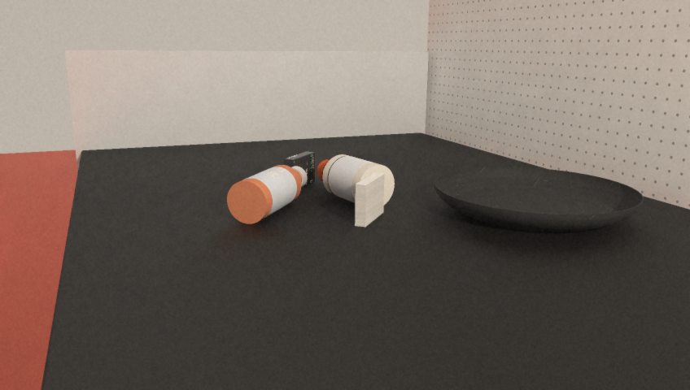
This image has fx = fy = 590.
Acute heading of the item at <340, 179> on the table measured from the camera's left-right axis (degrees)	56
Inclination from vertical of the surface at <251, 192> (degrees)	0
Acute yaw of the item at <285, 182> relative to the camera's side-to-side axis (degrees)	71
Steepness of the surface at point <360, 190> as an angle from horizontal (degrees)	90
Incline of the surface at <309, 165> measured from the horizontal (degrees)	90
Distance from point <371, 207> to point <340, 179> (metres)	0.087
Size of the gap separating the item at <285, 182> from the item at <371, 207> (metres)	0.092
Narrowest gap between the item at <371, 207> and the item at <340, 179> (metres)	0.009
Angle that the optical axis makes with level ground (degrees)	14
